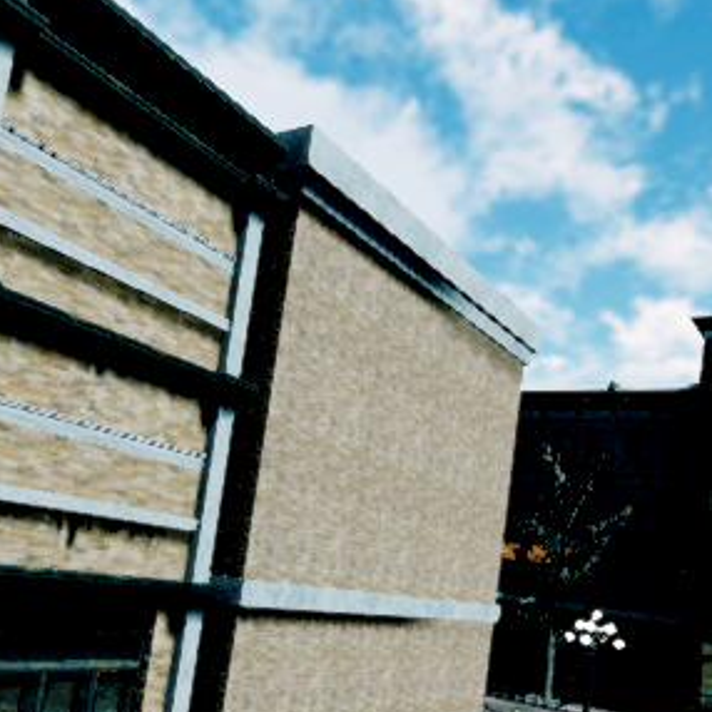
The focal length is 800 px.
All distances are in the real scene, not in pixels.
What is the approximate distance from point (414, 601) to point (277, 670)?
4115mm

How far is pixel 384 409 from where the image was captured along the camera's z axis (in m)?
14.7

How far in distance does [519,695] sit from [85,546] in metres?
23.5

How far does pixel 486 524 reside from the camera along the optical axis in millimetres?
18235

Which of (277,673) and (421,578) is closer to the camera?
(277,673)

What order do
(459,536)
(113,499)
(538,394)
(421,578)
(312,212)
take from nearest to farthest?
(113,499)
(312,212)
(421,578)
(459,536)
(538,394)

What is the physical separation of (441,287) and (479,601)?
23.6 feet

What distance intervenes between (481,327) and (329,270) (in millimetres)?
5533

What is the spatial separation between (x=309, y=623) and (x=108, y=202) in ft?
23.4

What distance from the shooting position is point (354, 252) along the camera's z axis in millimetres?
14125

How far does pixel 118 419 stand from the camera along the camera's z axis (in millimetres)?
9643

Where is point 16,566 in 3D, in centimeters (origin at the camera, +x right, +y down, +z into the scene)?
(-364, 226, 816)

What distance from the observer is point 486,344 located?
60.4ft

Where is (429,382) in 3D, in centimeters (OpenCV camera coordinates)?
(146, 61, 1616)

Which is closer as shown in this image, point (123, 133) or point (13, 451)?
point (13, 451)

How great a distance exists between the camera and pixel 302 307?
12846 mm

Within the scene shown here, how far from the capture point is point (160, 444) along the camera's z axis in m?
10.1

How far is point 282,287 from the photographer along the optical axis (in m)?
12.6

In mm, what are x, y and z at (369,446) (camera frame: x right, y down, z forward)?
(233, 1697, 14283)

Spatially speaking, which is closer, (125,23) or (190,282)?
(125,23)

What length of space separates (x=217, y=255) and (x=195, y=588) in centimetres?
454

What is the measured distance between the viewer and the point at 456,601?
16.9m

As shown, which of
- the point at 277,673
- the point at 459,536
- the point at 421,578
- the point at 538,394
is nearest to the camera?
the point at 277,673
